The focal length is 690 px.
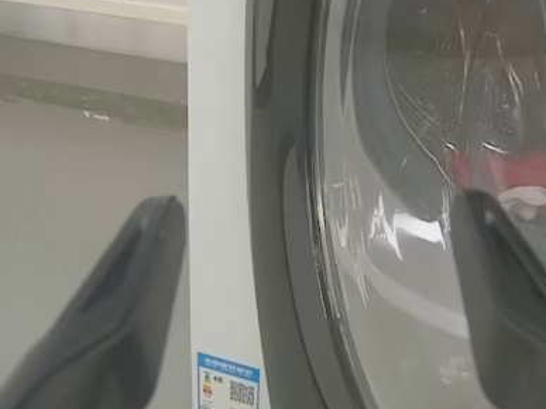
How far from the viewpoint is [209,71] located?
21.11 inches

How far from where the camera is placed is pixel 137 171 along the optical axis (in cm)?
128.3

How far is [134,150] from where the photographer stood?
1.35 m

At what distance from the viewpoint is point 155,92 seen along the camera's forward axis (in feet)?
4.53
